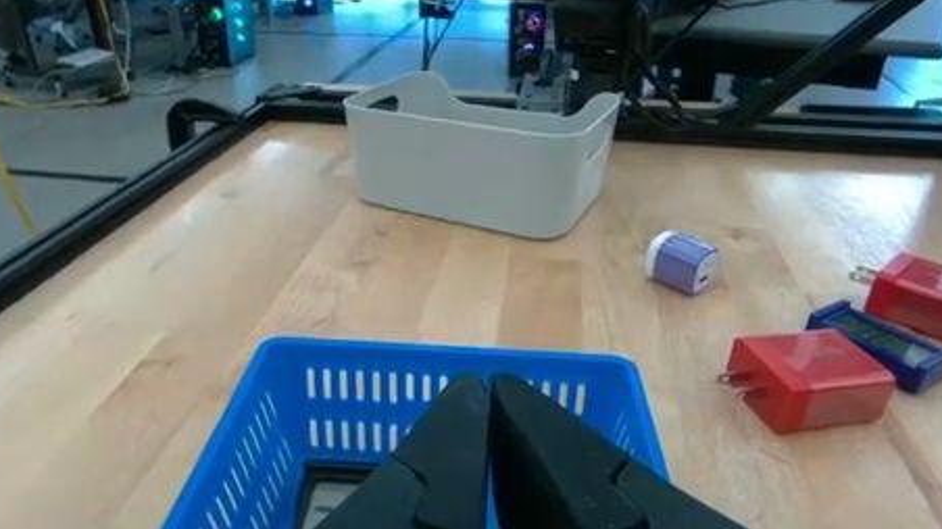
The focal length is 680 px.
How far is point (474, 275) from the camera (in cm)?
45.5
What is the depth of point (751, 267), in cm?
46.6
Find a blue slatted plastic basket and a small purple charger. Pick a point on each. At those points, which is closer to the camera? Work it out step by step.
Blue slatted plastic basket: pixel (328, 402), depth ≈ 28.8 cm
Small purple charger: pixel (680, 257), depth ≈ 42.4 cm
Compare the depths: 28.8 < 42.4
Answer: blue slatted plastic basket
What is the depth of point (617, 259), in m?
0.476
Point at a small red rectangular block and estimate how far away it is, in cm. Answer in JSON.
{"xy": [815, 386], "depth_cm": 30.7}
